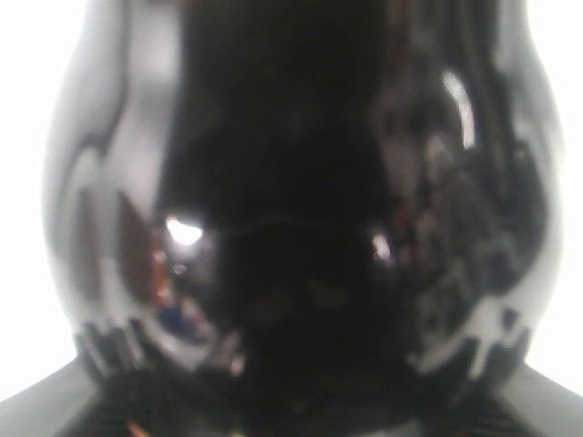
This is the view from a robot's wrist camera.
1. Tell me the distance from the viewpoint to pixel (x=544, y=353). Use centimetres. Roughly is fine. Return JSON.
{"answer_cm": 21}
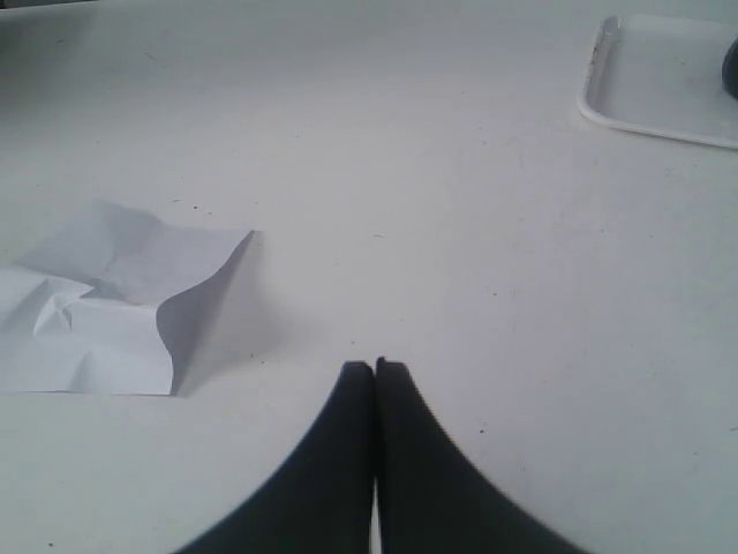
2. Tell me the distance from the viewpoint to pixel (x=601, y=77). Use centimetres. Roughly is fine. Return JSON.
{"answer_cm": 47}
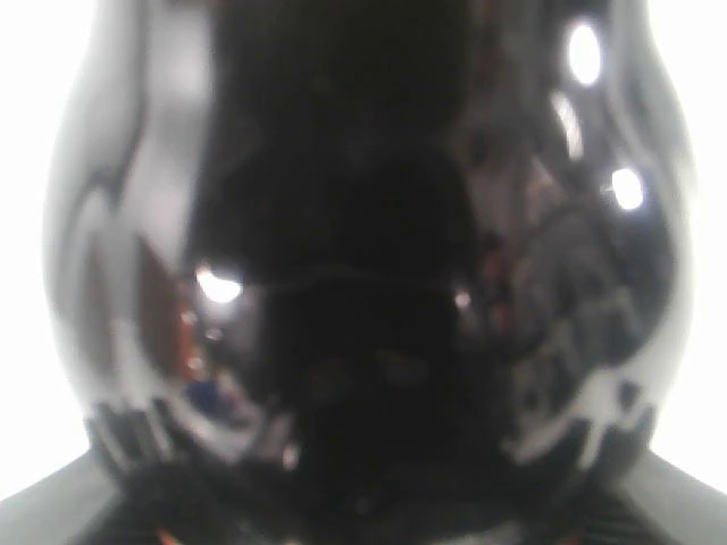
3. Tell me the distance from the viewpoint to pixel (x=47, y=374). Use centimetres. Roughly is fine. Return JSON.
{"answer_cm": 26}
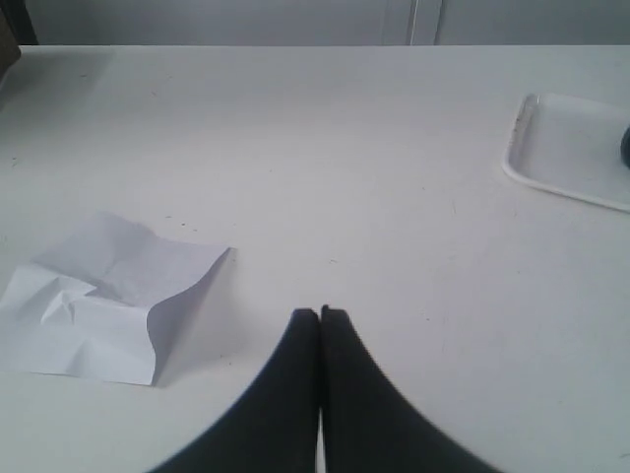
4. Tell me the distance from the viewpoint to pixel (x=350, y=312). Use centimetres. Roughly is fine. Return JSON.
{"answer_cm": 31}
